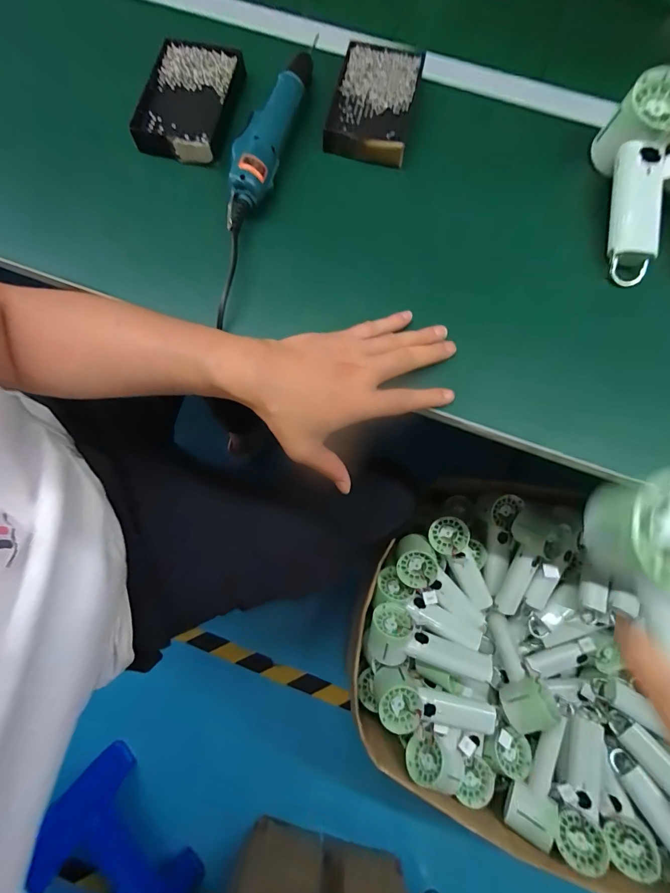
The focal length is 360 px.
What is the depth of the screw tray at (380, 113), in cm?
40.8
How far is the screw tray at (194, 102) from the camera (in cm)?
40.3
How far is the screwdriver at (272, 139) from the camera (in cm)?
37.3
